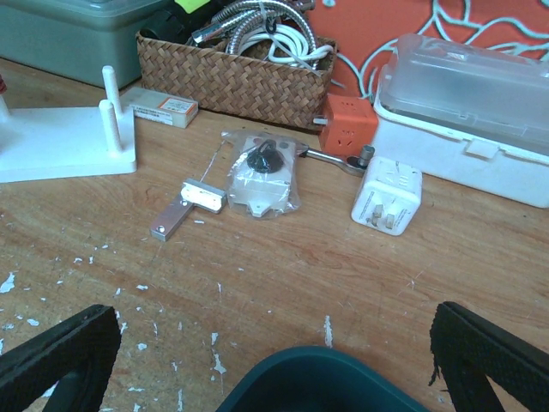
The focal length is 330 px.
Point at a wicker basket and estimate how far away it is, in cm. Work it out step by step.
Pixel: (246, 86)
Edges: (140, 59), (326, 92)
Size in the image = sqrt((326 - 140)**2 + (92 - 59)**2) = 189 px
Physical size ~ 25.2 cm
Distance from the camera = focal length * physical size / size in the image = 330 * 25.2 / 189 = 44.0 cm
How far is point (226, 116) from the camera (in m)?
0.480
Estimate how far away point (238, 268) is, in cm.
29.9
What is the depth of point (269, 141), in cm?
34.3
